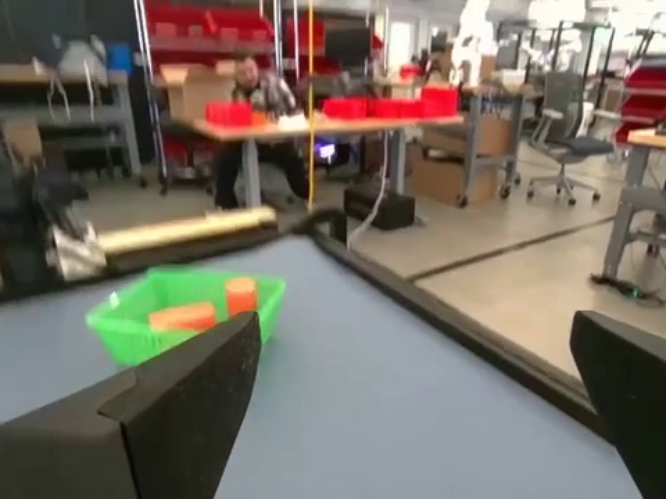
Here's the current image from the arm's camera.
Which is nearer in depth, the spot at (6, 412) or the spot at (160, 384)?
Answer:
spot at (160, 384)
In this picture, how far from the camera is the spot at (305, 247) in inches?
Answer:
27.8
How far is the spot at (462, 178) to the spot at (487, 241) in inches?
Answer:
33.7
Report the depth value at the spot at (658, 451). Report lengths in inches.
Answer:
2.9
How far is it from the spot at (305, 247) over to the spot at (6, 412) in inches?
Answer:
16.3
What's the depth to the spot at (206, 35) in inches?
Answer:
145.2
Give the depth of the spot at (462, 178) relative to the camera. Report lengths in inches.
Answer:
142.6
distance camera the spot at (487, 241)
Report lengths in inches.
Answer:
116.4
